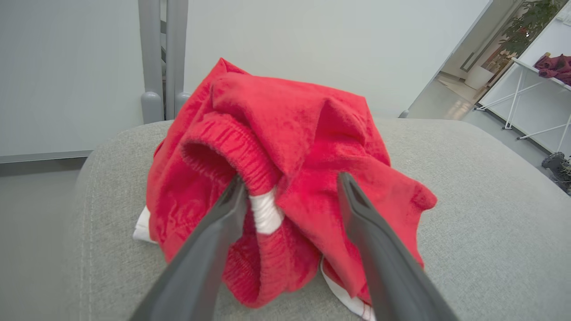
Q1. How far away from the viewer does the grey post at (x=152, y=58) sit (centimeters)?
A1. about 43.1 centimeters

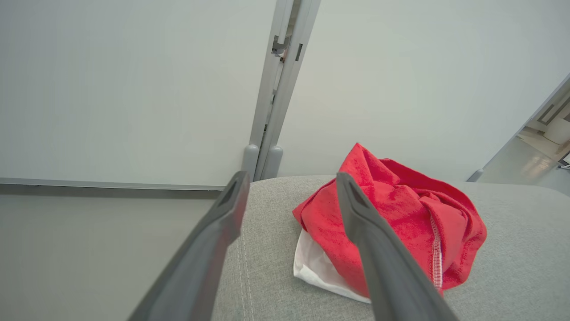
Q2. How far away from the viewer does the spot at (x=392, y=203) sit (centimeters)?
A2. about 20.2 centimeters

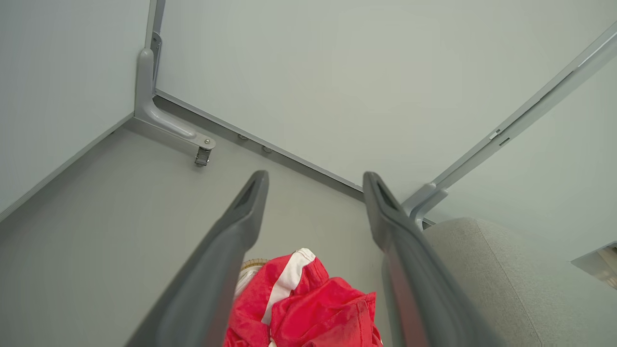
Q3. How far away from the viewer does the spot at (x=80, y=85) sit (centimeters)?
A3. about 37.4 centimeters

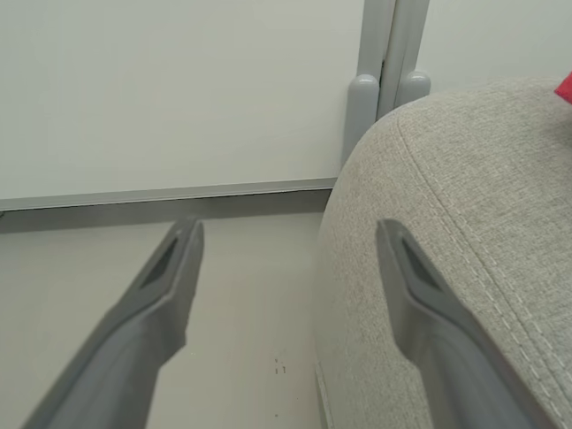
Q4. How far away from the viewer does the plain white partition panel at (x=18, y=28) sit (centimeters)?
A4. about 45.3 centimeters

